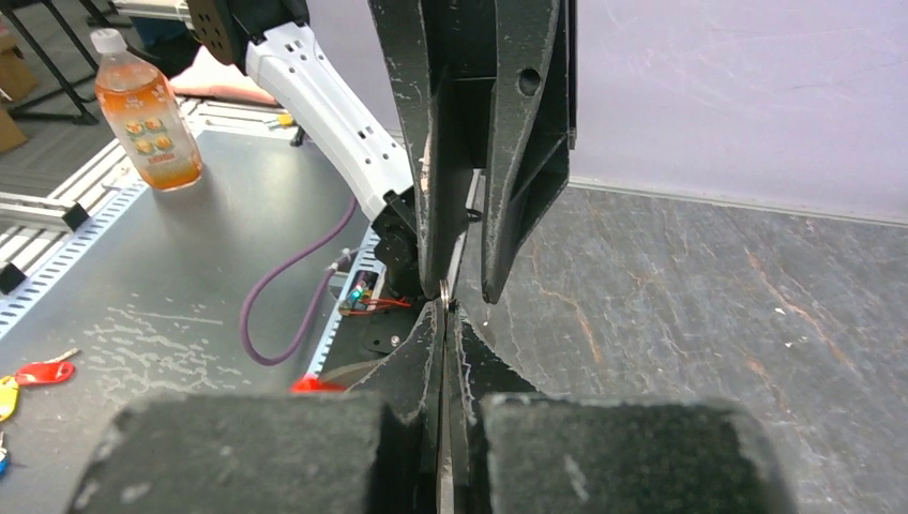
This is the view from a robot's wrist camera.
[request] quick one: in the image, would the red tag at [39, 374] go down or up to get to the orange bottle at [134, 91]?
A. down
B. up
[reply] B. up
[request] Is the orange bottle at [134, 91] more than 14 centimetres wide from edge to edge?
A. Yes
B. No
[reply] B. No
